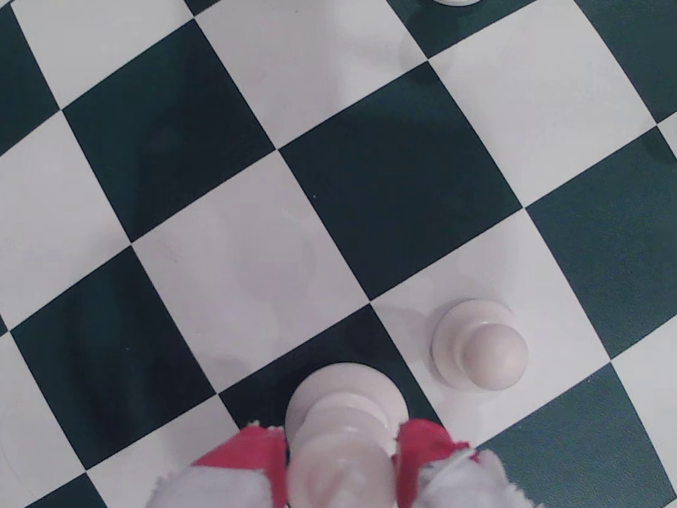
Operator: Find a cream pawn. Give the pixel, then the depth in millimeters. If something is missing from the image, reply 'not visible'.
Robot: column 481, row 347, 124 mm
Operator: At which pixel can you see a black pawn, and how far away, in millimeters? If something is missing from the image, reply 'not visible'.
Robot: not visible
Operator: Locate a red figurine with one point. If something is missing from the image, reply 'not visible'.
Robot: not visible
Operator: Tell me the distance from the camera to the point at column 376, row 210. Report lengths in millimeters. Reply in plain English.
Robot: Maybe 155 mm.
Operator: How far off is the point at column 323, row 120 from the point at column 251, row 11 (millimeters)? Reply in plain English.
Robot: I get 30 mm.
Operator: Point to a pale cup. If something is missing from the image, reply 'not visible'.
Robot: not visible
